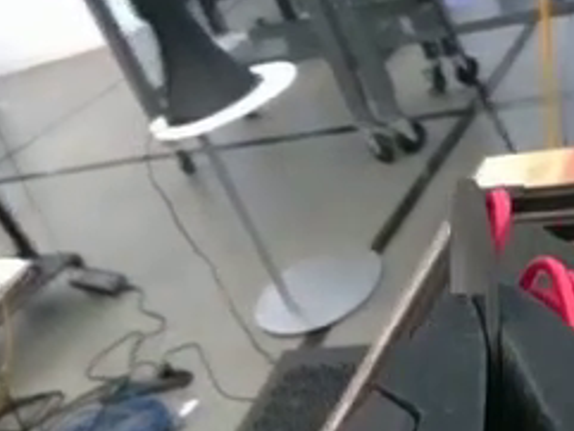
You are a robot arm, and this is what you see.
From the lens, the spot at pixel (x=458, y=155) is about 2.59 m away.
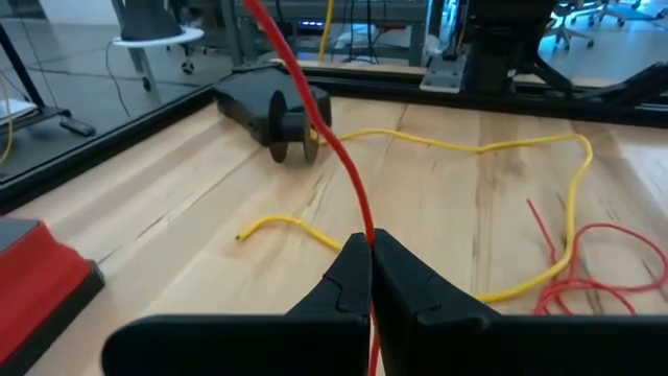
From the lens, the spot at pixel (x=136, y=75) is about 3.20 m away.
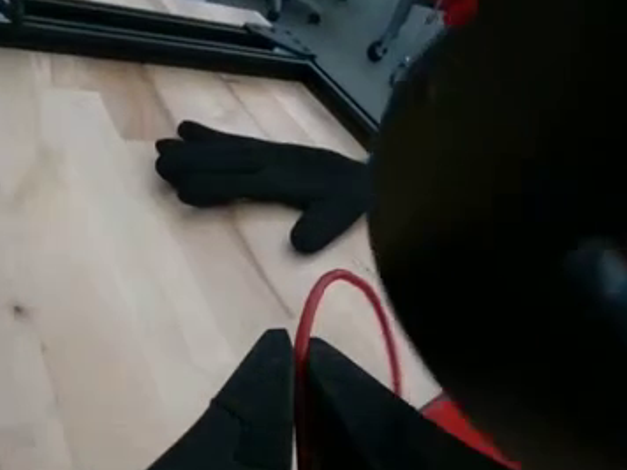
From the lens, the spot at pixel (x=94, y=134) is about 0.38 m away.
